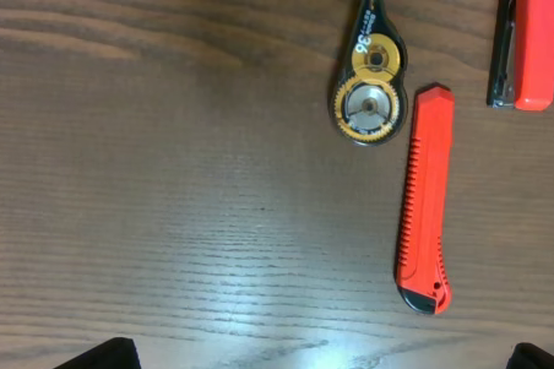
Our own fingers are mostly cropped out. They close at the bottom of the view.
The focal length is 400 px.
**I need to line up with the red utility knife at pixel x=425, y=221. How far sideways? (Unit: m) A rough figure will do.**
0.07 to the right

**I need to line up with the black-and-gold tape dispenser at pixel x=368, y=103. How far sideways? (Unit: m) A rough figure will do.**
0.03 to the right

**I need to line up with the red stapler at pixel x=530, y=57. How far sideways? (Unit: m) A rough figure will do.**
0.12 to the right

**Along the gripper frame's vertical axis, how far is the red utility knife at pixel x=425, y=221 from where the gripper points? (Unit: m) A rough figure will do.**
0.04 down

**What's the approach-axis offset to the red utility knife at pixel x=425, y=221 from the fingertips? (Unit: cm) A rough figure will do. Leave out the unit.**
16

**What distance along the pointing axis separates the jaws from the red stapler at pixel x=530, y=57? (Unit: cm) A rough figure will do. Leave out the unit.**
16

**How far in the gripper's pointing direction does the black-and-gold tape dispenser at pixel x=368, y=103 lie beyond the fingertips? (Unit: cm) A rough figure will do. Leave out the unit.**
18

